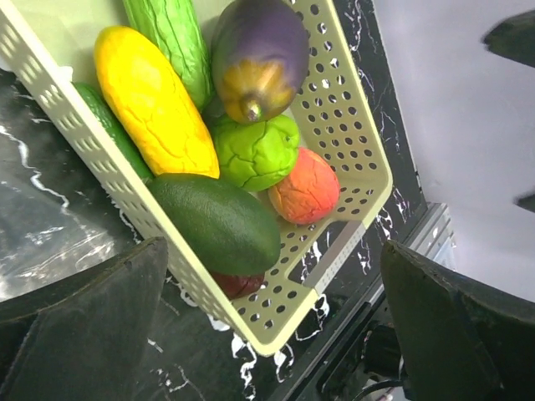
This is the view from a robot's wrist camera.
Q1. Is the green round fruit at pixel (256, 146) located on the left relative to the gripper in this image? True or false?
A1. True.

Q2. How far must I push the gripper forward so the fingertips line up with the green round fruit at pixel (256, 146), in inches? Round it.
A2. 5

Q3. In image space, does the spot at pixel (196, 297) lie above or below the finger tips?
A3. Below.

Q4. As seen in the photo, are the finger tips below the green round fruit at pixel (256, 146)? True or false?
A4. True.

